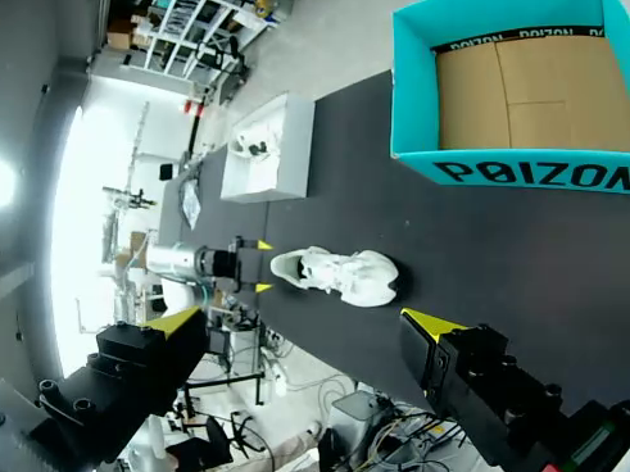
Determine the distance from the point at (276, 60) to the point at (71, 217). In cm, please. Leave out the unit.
412.2

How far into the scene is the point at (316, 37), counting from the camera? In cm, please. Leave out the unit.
211.7

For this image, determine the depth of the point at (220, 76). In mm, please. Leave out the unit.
4333

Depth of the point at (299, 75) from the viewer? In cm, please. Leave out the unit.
226.8

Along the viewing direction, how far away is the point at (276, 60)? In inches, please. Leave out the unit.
104.1

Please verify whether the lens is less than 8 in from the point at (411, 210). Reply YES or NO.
NO

